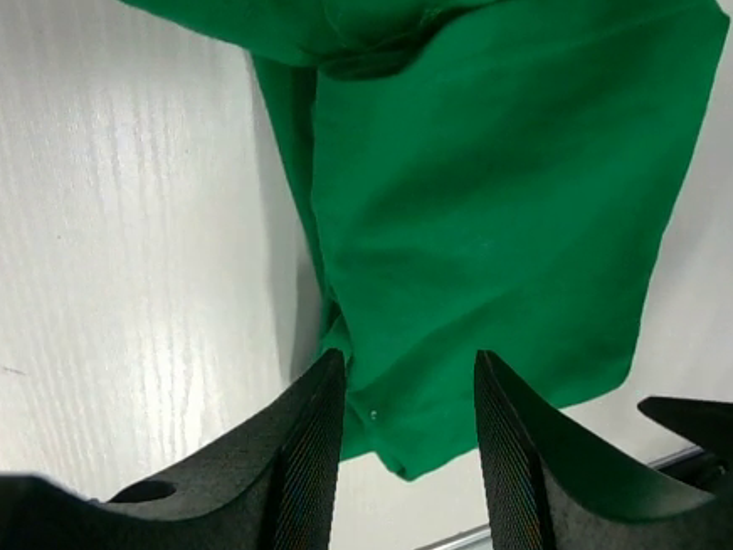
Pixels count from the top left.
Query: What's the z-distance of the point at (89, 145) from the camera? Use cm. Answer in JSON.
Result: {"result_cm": 19.6}
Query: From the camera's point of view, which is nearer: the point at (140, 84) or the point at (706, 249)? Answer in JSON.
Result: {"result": "point at (140, 84)"}
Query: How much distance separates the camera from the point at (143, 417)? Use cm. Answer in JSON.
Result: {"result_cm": 26.6}
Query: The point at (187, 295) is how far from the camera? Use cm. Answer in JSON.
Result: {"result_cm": 23.9}
